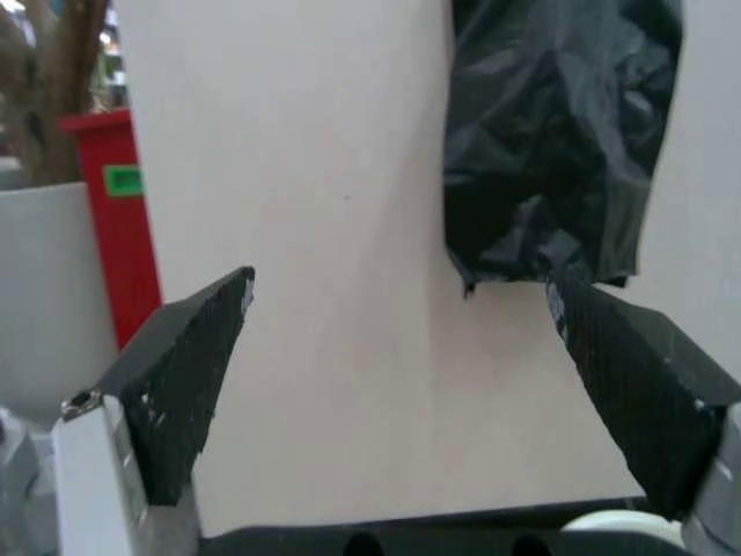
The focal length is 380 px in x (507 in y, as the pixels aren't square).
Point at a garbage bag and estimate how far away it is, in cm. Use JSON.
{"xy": [562, 83], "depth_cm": 37.3}
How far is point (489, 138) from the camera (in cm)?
39.5
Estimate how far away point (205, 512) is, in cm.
64.5
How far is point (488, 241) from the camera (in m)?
0.415
